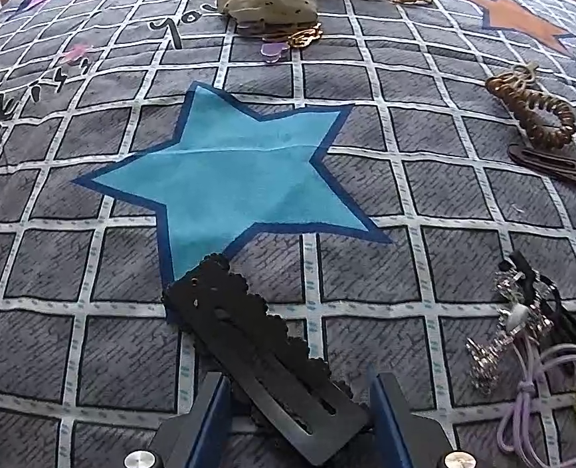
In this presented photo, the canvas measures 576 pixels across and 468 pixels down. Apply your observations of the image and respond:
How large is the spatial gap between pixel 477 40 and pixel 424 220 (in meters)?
0.202

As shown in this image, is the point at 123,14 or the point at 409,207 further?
the point at 123,14

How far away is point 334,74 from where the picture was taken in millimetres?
221

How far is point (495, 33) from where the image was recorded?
11.07 inches

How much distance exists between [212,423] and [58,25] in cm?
34.8

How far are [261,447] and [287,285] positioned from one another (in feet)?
0.187

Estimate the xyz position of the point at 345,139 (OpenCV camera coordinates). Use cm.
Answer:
(2.7, -4.5, 19.0)

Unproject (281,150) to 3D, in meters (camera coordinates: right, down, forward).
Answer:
(-0.003, -0.038, 0.183)

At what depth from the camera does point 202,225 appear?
6.27 inches

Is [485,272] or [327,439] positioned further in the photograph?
[485,272]

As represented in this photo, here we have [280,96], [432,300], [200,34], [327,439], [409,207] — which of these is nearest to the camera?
[327,439]

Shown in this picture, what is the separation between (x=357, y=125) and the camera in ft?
0.642

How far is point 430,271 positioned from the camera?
14.9 centimetres

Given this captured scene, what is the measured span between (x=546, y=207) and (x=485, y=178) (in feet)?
0.113

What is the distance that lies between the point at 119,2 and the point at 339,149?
0.865ft

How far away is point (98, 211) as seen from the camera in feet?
0.535

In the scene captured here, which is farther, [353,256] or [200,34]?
[200,34]

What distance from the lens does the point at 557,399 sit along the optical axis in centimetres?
11.9

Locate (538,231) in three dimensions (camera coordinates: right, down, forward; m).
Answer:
(0.114, -0.004, 0.164)

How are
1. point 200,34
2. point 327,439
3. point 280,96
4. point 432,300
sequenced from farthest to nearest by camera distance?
point 200,34 > point 280,96 > point 432,300 > point 327,439

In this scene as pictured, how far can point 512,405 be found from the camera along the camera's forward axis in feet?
0.390

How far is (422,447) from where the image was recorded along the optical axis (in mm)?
77

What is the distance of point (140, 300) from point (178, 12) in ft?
0.784
